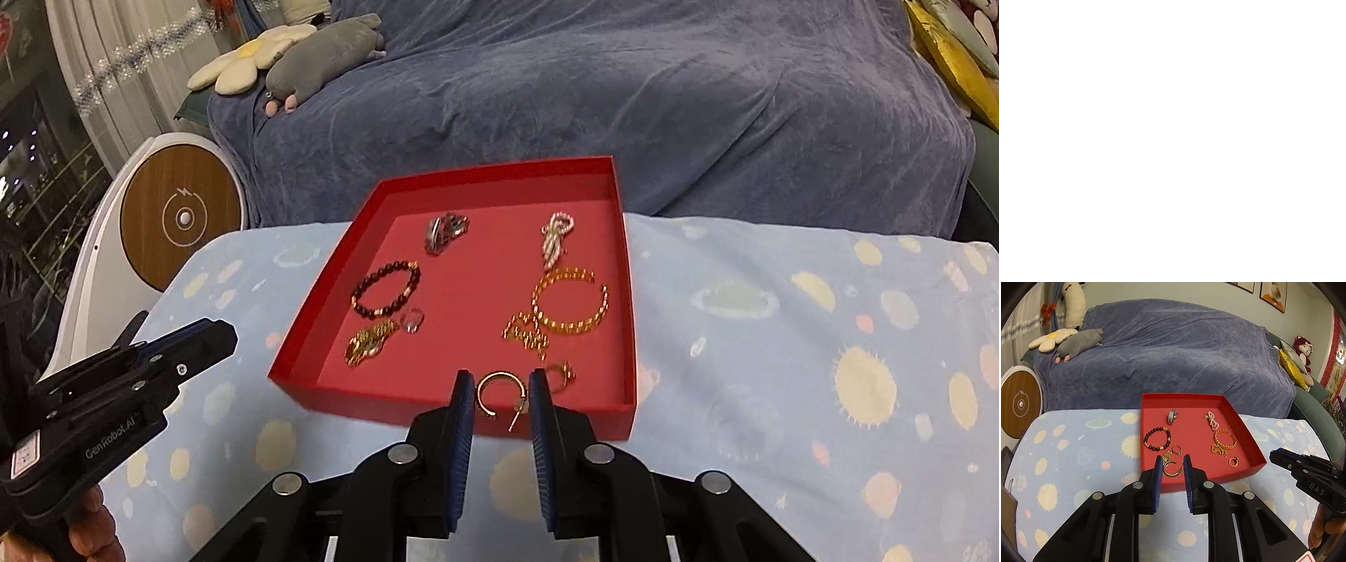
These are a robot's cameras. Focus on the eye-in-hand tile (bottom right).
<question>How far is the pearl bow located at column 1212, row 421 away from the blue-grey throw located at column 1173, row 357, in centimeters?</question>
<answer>57.5</answer>
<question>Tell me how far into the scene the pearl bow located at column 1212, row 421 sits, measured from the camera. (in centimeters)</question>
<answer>34.4</answer>
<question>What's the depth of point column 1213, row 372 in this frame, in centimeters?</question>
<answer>74.6</answer>
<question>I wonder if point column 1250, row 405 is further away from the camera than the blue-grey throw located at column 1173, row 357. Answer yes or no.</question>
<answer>Yes</answer>
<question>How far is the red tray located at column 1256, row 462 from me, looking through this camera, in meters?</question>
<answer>0.248</answer>
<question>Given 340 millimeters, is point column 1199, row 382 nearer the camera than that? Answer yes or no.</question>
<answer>No</answer>
